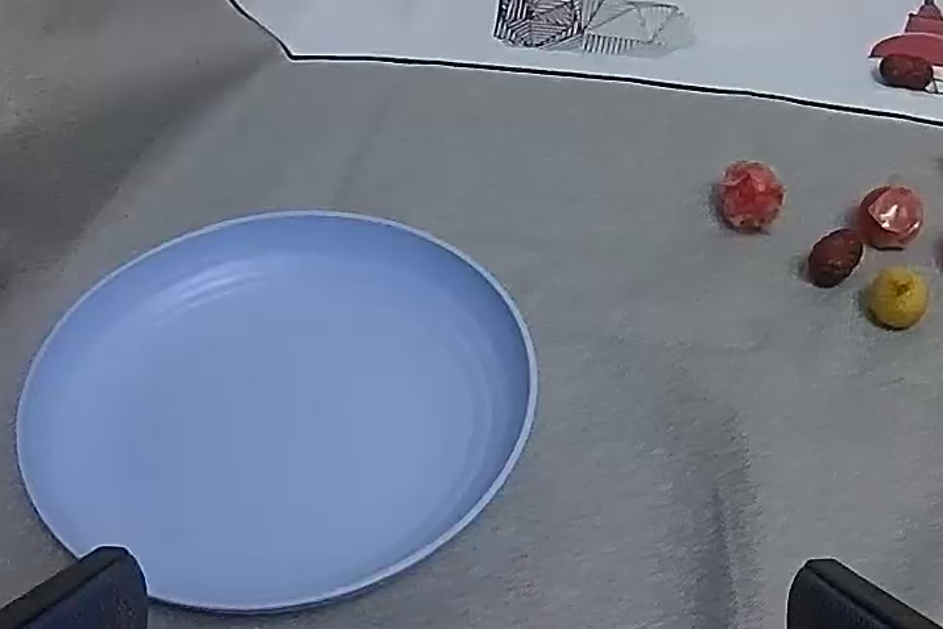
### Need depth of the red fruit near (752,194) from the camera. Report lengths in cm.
about 45.6 cm

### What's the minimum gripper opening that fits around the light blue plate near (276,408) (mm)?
about 199 mm

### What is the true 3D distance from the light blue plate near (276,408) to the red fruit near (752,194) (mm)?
about 243 mm

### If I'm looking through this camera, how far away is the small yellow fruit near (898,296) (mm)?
about 403 mm

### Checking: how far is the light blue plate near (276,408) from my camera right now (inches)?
about 15.0 in

